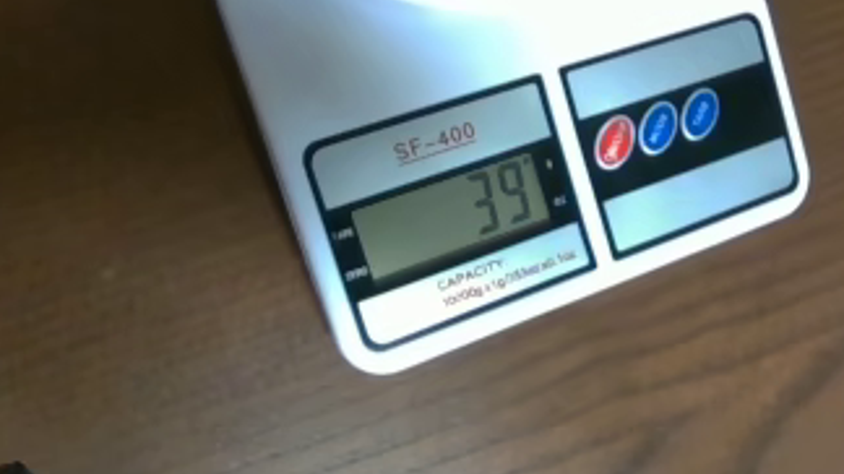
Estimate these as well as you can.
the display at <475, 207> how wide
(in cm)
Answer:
1.8 cm
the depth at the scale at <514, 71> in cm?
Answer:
22.6 cm
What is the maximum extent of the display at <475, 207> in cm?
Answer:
5.0 cm
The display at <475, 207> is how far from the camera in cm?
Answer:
22.3 cm
